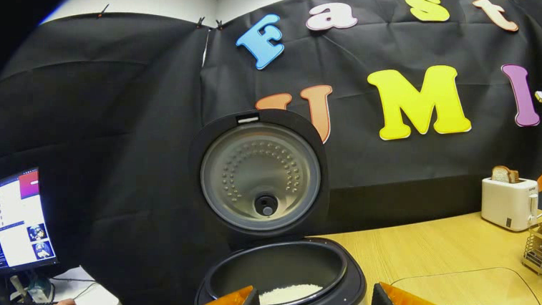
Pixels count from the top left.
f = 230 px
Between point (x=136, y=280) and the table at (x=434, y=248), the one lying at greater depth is point (x=136, y=280).
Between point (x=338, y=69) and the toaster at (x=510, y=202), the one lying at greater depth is point (x=338, y=69).
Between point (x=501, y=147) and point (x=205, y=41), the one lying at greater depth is point (x=205, y=41).
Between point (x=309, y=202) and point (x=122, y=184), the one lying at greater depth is point (x=122, y=184).
